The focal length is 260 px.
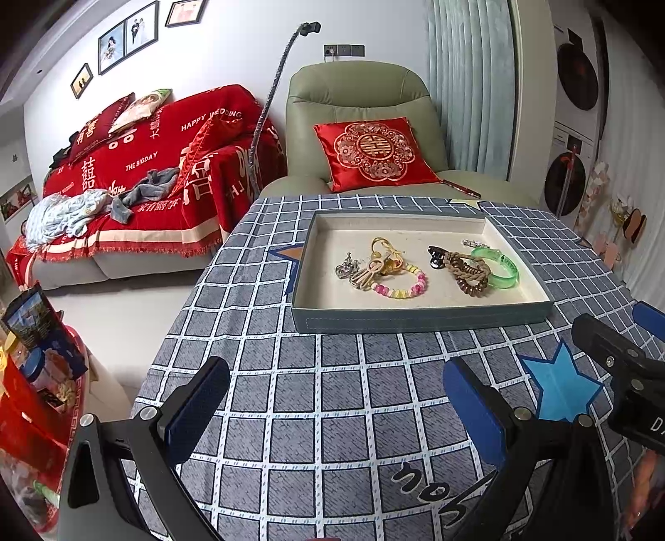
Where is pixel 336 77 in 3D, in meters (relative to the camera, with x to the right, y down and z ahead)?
(0.006, -0.978, 0.923)

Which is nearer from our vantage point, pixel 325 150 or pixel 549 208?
pixel 325 150

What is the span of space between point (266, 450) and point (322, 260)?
0.240m

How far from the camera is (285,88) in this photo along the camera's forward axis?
1268 mm

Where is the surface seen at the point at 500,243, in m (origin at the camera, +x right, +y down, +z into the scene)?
(0.256, -0.064, 0.336)

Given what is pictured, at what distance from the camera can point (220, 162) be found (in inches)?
29.72

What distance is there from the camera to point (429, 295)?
0.277 meters

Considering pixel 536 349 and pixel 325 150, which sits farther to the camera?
pixel 325 150

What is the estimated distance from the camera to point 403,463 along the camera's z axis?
148 millimetres

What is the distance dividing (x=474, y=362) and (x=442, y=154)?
3.918ft

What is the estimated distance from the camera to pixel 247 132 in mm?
1180

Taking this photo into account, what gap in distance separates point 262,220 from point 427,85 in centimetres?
161.1

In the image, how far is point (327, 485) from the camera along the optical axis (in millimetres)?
140

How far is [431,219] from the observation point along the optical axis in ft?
1.257

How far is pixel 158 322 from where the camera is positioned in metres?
1.004

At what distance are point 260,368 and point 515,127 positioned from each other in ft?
4.240
